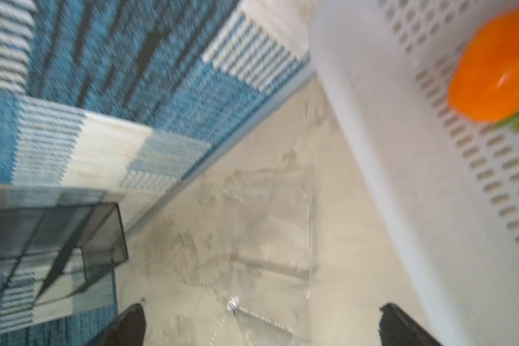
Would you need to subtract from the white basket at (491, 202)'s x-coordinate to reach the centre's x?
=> yes
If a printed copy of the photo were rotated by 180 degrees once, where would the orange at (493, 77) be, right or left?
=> left
